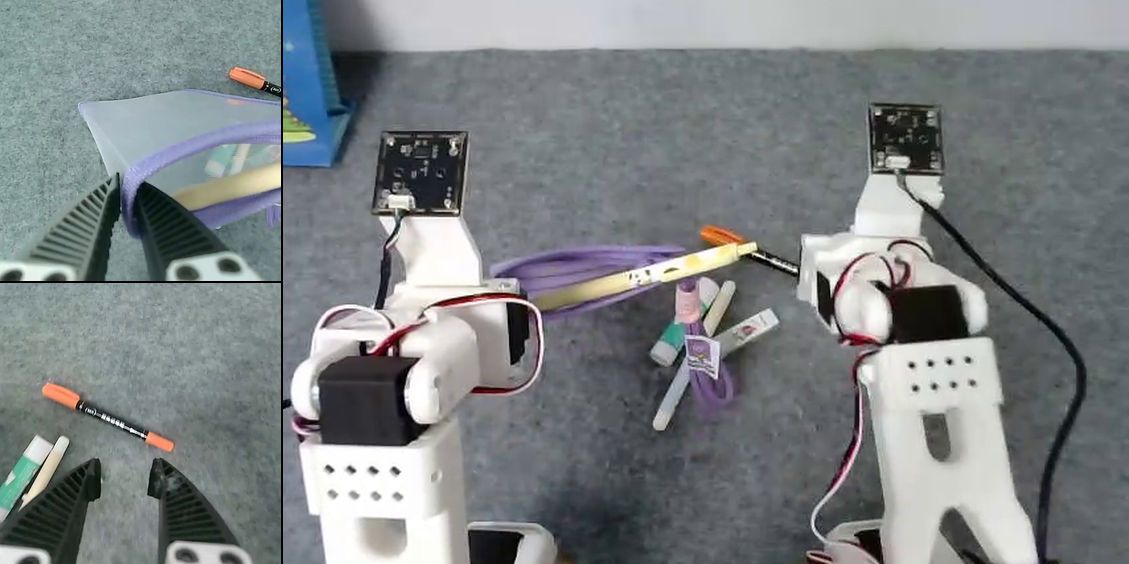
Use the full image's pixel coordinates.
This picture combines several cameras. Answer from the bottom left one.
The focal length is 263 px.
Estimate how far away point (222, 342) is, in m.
0.27
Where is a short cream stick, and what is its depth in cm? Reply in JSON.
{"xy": [49, 466], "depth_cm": 24.1}
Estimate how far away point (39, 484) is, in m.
0.24
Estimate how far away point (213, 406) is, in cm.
25.5
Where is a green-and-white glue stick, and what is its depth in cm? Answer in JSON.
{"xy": [17, 479], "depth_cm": 23.3}
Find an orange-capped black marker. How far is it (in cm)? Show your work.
Pixel: (105, 416)
Edges: (43, 386), (174, 446)
Size in the image = sqrt((174 - 43)^2 + (446 - 386)^2) = 144 px
Actual size: about 13.9 cm
Distance = focal length * actual size / size in the image = 263 * 13.9 / 144 = 25.4 cm
